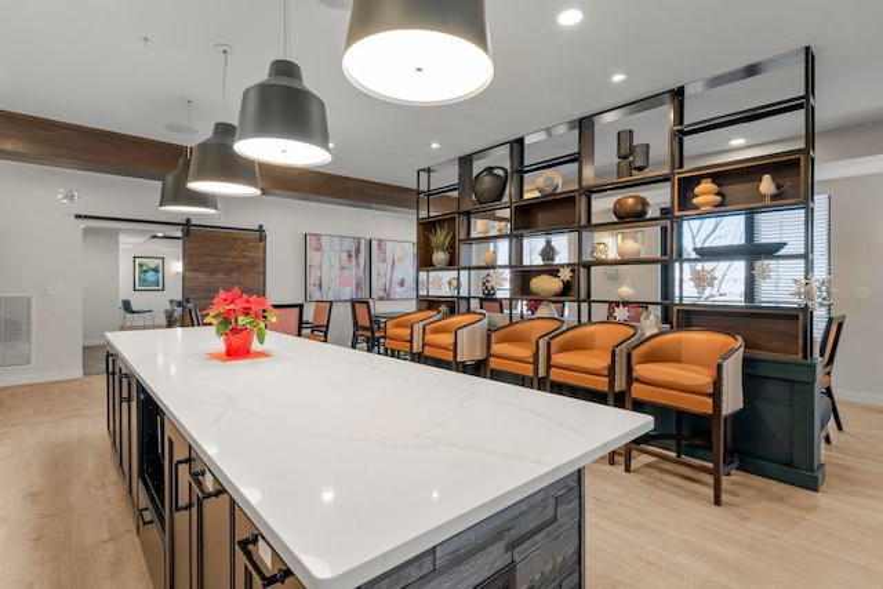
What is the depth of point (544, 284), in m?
4.371
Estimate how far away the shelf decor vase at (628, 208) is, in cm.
367.6
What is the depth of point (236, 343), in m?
2.264
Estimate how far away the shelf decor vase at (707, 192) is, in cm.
322.9
